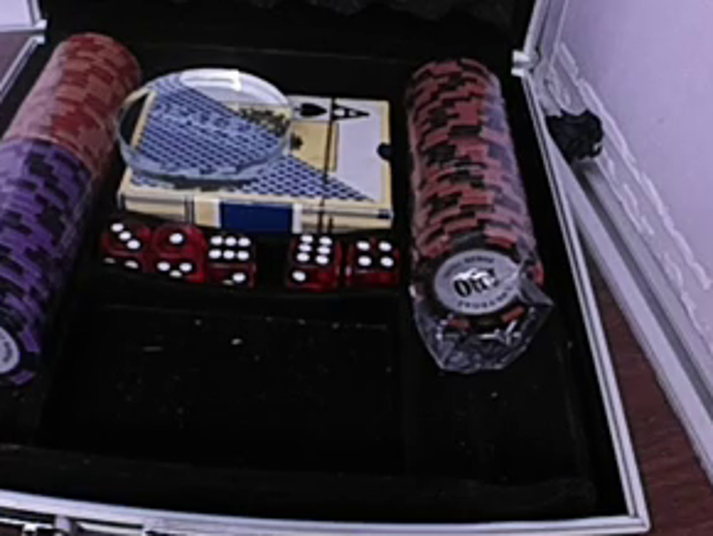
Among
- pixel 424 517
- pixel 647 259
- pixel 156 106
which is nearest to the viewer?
pixel 424 517

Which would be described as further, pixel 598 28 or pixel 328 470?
pixel 598 28

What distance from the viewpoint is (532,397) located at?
0.747 ft

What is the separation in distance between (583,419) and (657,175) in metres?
0.19

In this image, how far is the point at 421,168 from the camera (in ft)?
0.89

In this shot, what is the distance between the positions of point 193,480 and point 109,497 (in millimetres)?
20

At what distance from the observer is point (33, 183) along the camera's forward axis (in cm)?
24.1

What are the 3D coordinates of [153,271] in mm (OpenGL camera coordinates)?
(-63, -2, -255)

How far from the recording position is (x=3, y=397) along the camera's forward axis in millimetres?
218

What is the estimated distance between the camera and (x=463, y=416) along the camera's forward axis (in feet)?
0.75

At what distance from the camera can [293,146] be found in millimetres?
287

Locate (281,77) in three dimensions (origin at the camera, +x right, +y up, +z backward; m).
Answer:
(-0.029, 0.072, -0.311)

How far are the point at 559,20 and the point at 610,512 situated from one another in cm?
32.8

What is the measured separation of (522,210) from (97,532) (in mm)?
153

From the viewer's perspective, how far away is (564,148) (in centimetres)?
38.8

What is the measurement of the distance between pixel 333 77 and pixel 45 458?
0.19 m

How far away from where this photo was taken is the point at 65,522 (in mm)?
176

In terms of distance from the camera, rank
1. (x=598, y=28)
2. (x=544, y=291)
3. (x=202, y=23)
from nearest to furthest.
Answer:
(x=544, y=291) → (x=202, y=23) → (x=598, y=28)

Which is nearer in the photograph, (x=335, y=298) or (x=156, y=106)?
(x=335, y=298)

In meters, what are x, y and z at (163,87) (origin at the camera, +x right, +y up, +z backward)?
(-0.071, 0.065, -0.295)

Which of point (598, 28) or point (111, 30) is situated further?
point (598, 28)

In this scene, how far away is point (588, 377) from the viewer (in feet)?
0.72

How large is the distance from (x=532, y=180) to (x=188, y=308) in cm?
12.1
